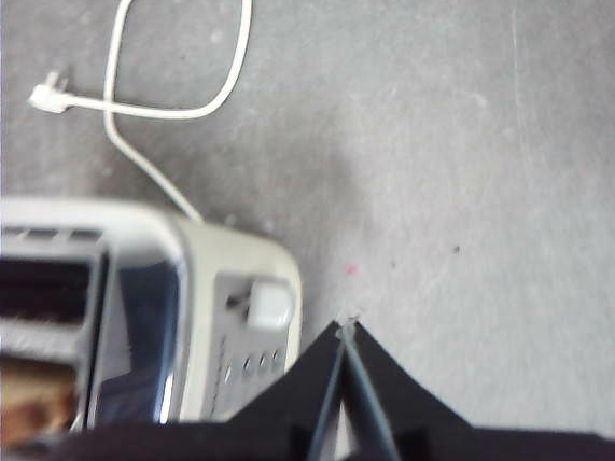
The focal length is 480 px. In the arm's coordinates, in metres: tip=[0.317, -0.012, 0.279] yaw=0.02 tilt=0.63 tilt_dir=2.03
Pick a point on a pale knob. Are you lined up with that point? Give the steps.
Pale knob: at (266, 304)
Where the gripper would land if lowered straight down: (450, 332)
Offset right in the image ≈ -0.100 m
Offset up in the image ≈ 0.015 m
Image right, in the arm's axes = (cos(yaw), sin(yaw)) = (cos(0.02), sin(0.02)) = (1.000, 0.020)
Image up, in the arm's axes = (-sin(yaw), cos(yaw)) = (-0.020, 1.000)
Move = offset right · image right + offset up · image up = -0.100 · (1.000, 0.020) + 0.015 · (-0.020, 1.000) = (-0.100, 0.013) m
Goal = tip + move = (0.317, -0.012) + (-0.100, 0.013) = (0.217, 0.001) m
Distance to move = √((-0.100)² + 0.013²) = 0.101 m
Lined up (within 0.02 m)? 0.101 ≥ 0.02, so no
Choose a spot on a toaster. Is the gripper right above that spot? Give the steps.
Toaster: at (150, 315)
Where the gripper would land if lowered straight down: (450, 332)
Offset right in the image ≈ -0.134 m
Offset up in the image ≈ 0.007 m
Image right, in the arm's axes = (cos(yaw), sin(yaw)) = (cos(0.02), sin(0.02)) = (1.000, 0.020)
Image up, in the arm's axes = (-sin(yaw), cos(yaw)) = (-0.020, 1.000)
Move = offset right · image right + offset up · image up = -0.134 · (1.000, 0.020) + 0.007 · (-0.020, 1.000) = (-0.134, 0.004) m
Goal = tip + move = (0.317, -0.012) + (-0.134, 0.004) = (0.183, -0.008) m
Distance to move = √((-0.134)² + 0.004²) = 0.134 m
Lined up (within 0.02 m)? 0.134 ≥ 0.02, so no
